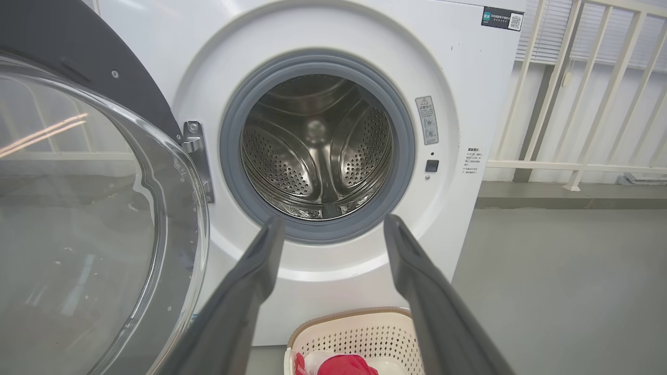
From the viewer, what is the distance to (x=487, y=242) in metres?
1.152

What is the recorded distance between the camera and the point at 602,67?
49.78 inches

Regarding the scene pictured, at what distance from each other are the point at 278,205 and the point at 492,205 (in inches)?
52.21

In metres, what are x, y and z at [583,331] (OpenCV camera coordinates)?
(0.765, 0.402, 0.745)

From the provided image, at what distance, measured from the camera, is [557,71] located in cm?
127.1

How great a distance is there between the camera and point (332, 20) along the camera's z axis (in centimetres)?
35.4

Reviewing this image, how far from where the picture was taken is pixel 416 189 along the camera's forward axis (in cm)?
47.6

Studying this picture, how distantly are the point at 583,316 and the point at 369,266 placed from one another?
0.826 metres

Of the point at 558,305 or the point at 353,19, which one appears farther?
the point at 558,305

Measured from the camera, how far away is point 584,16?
3.872 feet

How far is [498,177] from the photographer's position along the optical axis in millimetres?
1532

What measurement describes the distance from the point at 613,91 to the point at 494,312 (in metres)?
1.472

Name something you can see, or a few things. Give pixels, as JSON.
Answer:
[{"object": "drum", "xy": [318, 151]}, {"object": "door", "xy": [88, 219]}]

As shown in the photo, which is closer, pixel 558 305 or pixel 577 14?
pixel 558 305

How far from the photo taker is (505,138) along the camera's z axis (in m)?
1.396

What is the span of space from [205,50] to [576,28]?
1.774 metres

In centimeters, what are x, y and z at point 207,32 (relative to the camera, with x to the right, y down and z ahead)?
(-17.6, -23.4, 34.4)
